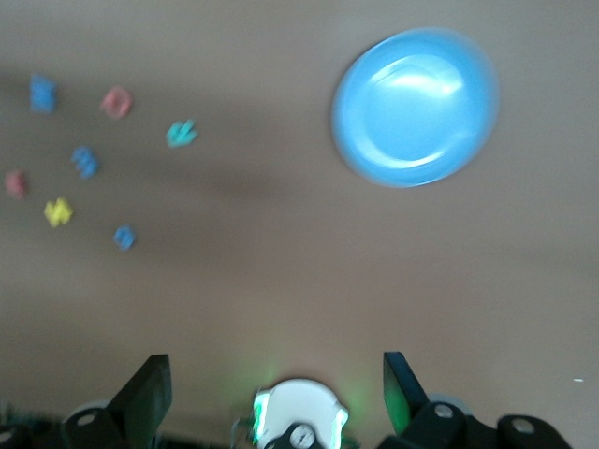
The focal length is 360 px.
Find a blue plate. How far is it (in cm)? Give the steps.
Position in the image: (416, 103)
Opposite edges: (338, 147), (493, 69)
Span in pixels = sqrt((493 - 338)^2 + (147 - 69)^2) = 174 px
Real span ≈ 21.9 cm
Depth = focal length * real span / span in pixels = 360 * 21.9 / 174 = 45.3 cm
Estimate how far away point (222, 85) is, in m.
0.498
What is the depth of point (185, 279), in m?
0.633
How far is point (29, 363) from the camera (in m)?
0.753
